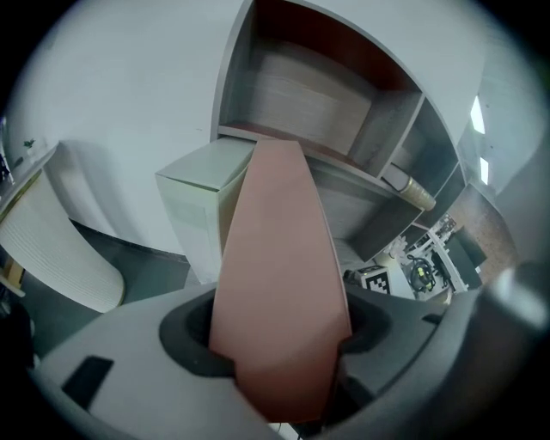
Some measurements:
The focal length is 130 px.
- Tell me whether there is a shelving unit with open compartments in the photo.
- Yes, there is a shelving unit with open compartments.
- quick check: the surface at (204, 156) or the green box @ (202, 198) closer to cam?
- the green box @ (202, 198)
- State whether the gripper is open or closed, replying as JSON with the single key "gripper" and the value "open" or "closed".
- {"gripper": "open"}
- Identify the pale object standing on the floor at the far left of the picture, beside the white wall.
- It is a white, curved piece of furniture with a ribbed front, like a counter or desk.
